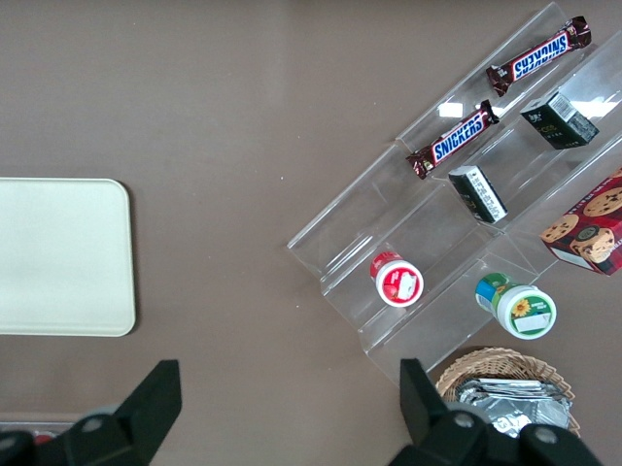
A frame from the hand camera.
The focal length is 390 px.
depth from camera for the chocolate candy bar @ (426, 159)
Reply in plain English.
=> The camera is 0.508m from the chocolate candy bar @ (426, 159).
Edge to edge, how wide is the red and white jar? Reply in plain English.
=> Probably around 0.046m.
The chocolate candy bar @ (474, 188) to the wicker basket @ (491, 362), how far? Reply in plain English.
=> roughly 0.323m
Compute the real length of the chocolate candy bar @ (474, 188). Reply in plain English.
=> 0.078m or so.
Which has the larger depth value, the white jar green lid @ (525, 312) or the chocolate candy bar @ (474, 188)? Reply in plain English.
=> The chocolate candy bar, by depth.
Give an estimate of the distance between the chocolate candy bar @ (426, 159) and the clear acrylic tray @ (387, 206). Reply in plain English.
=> Close to 0.110m.
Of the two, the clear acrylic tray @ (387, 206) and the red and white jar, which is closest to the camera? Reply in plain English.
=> It looks like the red and white jar is nearer.
